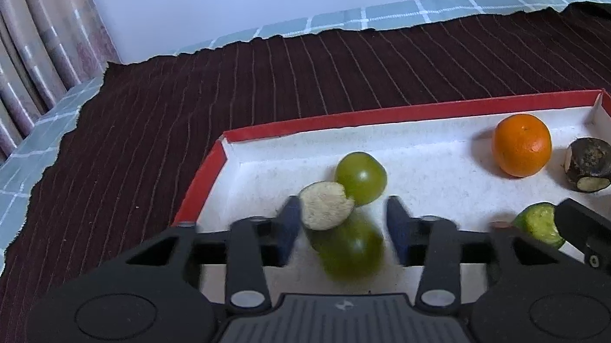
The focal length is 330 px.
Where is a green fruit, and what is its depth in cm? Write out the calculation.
Location: (362, 176)
Opposite edges: (342, 158), (379, 195)
Span in pixels = √((379 - 342)² + (195 - 158)²) = 52 px
Real span ≈ 3.4 cm
Distance from the camera = focal length × real span / span in pixels = 330 × 3.4 / 52 = 21.6 cm
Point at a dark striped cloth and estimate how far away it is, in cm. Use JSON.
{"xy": [121, 174], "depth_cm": 29.0}
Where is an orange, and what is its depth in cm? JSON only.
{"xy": [521, 141], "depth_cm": 18.6}
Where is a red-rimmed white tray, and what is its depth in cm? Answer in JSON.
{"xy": [434, 151], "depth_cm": 23.7}
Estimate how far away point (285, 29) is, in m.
0.514
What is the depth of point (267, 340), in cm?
4.8
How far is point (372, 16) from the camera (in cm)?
48.9
